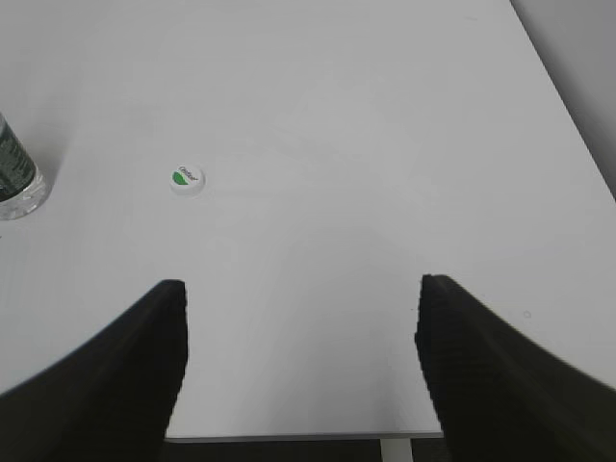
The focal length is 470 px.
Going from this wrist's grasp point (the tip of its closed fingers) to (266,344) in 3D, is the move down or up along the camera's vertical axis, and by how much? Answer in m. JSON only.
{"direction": "down", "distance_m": 0.073}

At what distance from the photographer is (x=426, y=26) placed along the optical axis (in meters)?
0.62

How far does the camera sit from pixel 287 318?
1.213ft

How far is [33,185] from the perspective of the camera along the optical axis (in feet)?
1.34

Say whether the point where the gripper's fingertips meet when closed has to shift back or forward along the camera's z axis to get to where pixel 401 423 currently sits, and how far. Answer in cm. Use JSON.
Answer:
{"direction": "forward", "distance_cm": 20.6}

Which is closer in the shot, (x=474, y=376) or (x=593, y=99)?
(x=474, y=376)

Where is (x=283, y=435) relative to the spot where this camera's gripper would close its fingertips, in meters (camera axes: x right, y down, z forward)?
(-0.017, 0.125, 0.201)

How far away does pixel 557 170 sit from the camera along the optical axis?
472mm

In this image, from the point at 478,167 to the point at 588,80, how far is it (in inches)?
7.60

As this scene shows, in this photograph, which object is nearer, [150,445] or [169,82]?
[150,445]

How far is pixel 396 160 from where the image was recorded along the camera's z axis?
0.47 meters

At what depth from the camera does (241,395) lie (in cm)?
33.5

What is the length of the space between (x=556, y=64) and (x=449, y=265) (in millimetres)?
355

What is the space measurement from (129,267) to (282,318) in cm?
13.5

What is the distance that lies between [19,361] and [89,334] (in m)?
0.05

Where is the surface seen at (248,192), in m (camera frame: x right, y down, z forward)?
(-0.058, -0.019, 0.442)

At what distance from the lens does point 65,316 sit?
365 millimetres

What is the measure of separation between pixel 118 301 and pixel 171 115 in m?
0.21

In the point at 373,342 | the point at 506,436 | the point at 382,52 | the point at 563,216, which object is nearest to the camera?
the point at 506,436

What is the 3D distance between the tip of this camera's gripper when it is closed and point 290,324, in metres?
0.25

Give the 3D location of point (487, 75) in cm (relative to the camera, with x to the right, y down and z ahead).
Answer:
(20.9, -16.2, 55.9)

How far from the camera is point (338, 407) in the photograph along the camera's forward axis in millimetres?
331

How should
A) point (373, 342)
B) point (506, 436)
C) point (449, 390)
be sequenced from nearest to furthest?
point (506, 436) → point (449, 390) → point (373, 342)

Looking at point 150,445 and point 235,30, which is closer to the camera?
point 150,445

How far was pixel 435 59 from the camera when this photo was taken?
22.65 inches

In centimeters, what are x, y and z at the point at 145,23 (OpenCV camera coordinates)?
(-20.7, -23.9, 59.9)

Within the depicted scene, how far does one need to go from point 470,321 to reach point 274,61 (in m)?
0.52
